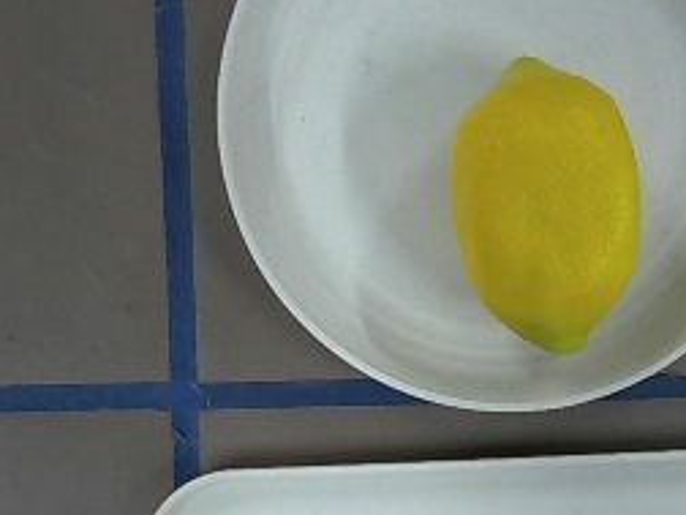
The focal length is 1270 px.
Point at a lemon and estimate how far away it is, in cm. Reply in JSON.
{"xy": [545, 200], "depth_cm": 38.8}
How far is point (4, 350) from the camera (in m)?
0.453
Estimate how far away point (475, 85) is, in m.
0.440
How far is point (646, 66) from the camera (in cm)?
44.0
